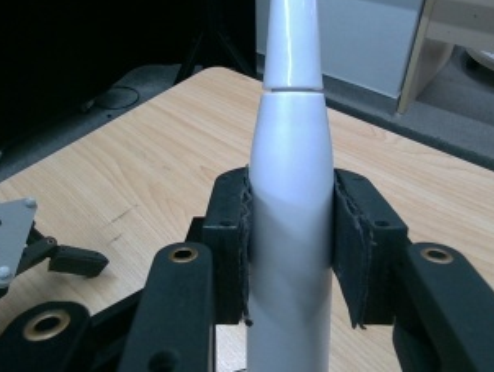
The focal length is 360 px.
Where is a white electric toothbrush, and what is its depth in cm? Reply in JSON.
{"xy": [291, 169], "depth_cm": 8.8}
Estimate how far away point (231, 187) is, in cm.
9.1
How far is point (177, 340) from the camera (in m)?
0.050
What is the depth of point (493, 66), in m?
1.520
